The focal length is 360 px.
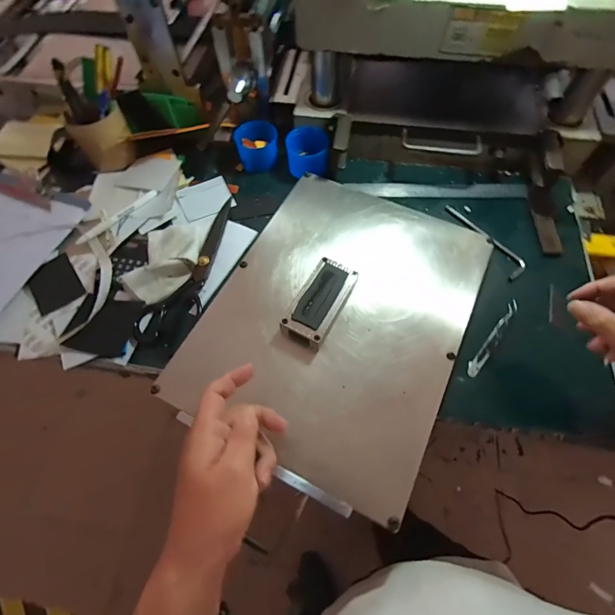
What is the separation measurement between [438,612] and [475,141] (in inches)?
22.18

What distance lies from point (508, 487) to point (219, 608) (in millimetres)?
1277

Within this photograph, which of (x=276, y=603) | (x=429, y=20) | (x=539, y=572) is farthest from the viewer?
(x=539, y=572)

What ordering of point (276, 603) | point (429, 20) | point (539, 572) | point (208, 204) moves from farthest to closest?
point (539, 572) > point (276, 603) > point (208, 204) > point (429, 20)

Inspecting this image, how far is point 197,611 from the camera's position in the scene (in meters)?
0.242

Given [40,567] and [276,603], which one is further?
[40,567]

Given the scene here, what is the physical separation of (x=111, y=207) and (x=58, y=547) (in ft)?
4.456

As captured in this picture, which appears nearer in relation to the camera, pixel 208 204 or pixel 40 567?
pixel 208 204

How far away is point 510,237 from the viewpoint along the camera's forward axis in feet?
1.695

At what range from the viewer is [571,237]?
50.7 centimetres

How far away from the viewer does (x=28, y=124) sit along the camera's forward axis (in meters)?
0.631

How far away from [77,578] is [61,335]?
1351 mm

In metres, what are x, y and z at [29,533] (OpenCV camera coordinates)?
(-0.946, 0.768, 1.209)

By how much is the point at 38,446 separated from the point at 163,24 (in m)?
1.452

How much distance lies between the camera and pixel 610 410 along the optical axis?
410 mm

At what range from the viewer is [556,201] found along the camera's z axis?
0.535 meters

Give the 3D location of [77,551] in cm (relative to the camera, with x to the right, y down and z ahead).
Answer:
(-83.1, 88.2, 128.3)

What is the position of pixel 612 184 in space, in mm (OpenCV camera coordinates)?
(496, -199, 577)

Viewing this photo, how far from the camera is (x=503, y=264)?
0.488 meters

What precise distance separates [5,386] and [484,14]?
1.678 metres

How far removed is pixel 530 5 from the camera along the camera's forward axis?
0.390 metres

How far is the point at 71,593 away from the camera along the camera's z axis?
48.97 inches

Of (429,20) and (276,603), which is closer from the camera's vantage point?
(429,20)
